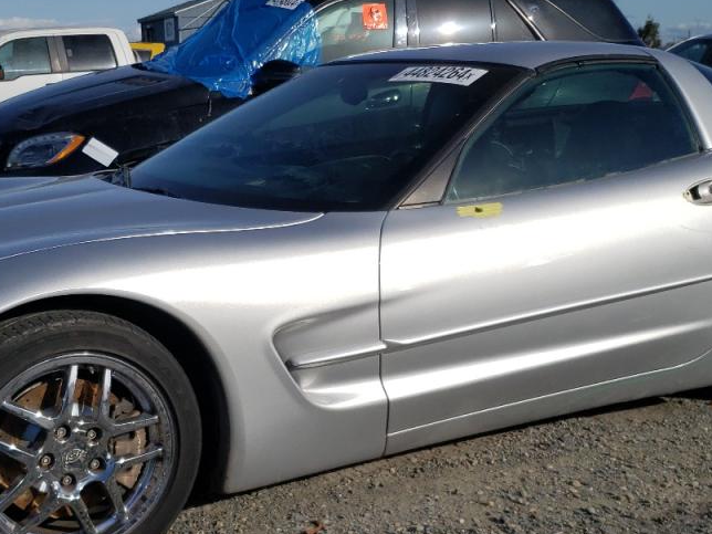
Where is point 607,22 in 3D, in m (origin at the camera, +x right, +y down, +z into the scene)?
(1.58, -1.53, 7.39)

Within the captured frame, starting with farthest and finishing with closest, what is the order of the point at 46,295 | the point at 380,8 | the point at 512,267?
1. the point at 380,8
2. the point at 512,267
3. the point at 46,295

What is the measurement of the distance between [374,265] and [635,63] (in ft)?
4.92

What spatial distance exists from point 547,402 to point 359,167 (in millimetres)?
969

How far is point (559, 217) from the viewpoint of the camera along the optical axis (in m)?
3.64

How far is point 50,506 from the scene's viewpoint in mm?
2874

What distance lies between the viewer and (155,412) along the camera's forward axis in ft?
9.89

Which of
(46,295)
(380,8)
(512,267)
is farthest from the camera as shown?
(380,8)

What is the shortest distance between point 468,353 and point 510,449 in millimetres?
625

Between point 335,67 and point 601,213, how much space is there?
4.20 feet

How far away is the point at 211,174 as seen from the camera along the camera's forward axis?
3.82m

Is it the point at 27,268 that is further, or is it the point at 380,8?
the point at 380,8

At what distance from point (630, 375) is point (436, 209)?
0.94m

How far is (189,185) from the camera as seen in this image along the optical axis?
3754 mm

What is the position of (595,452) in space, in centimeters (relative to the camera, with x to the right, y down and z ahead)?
(81, 63, 391)

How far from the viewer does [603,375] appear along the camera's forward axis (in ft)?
12.4

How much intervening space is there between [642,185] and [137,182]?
1.70m

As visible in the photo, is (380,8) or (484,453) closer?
(484,453)

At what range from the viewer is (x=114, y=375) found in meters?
2.95

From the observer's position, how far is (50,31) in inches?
579

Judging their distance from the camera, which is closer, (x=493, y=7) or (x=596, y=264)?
(x=596, y=264)

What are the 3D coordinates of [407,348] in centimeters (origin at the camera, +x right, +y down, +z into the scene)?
(15, 24, 334)

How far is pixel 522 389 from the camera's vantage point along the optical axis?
3596 mm
